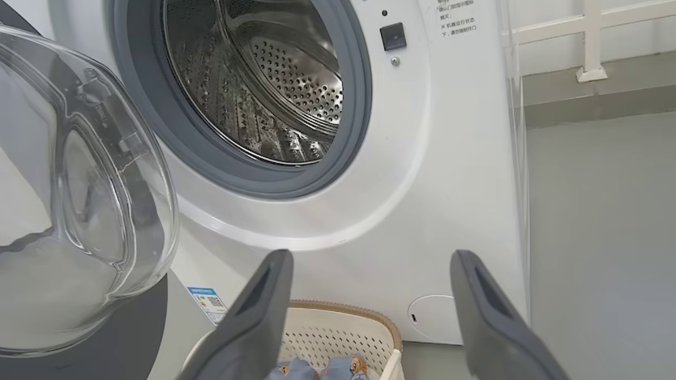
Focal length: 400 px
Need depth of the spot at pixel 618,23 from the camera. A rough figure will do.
Roughly 84 cm.

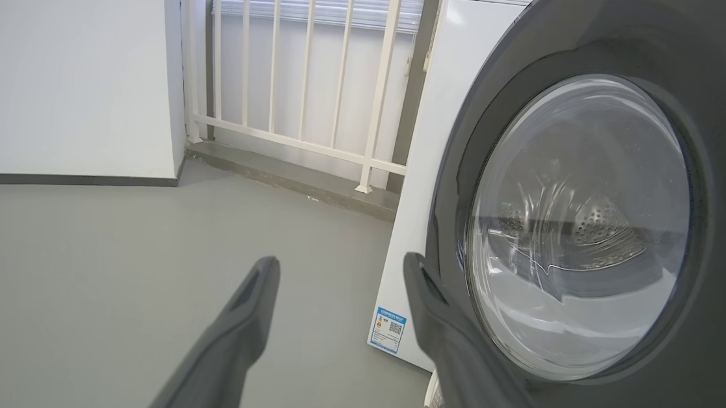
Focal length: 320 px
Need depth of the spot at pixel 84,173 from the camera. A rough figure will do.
Roughly 115 cm.

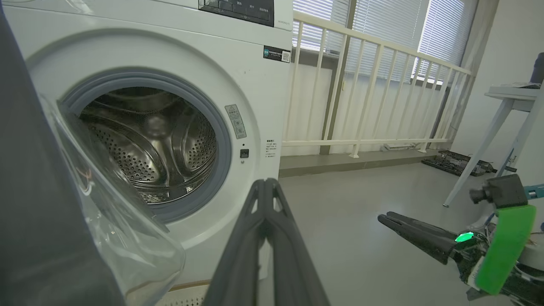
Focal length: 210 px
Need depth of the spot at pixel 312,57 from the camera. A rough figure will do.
Roughly 126 cm.

